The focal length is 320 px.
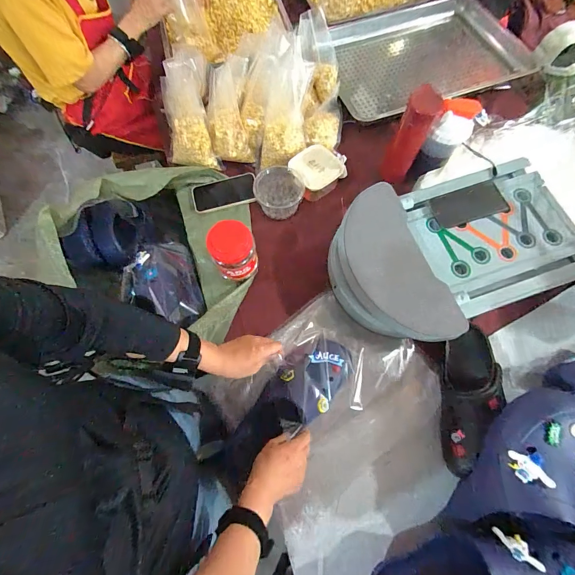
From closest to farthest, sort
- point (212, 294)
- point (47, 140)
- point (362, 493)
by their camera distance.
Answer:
1. point (362, 493)
2. point (212, 294)
3. point (47, 140)

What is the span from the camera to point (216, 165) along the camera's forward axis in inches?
30.73

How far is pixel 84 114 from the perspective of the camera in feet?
2.653

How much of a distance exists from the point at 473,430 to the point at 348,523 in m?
0.264

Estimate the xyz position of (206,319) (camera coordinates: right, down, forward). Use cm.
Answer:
(-15.9, 6.1, 63.0)

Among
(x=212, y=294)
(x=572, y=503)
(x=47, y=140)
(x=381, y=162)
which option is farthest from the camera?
(x=47, y=140)

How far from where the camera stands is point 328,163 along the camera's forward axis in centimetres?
74.2

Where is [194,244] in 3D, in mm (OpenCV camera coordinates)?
(-209, -99, 716)

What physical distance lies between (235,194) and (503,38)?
99.1cm

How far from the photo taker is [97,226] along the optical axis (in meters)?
0.627

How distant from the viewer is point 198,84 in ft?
2.290

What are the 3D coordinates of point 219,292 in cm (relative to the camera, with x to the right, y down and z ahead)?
(-14.9, 0.8, 70.7)

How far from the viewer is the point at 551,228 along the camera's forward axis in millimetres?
685

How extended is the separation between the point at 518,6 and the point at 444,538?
72.16 inches

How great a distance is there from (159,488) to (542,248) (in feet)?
2.578

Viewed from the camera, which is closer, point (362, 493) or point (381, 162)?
point (362, 493)

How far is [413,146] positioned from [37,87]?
92.2 cm

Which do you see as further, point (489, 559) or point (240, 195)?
point (240, 195)

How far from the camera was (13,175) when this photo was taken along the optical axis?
144.4 cm

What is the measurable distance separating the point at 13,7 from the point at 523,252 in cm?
110.9

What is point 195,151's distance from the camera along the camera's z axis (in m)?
0.732

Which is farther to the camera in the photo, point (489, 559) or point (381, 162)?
point (381, 162)

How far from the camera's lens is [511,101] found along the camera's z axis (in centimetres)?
97.0
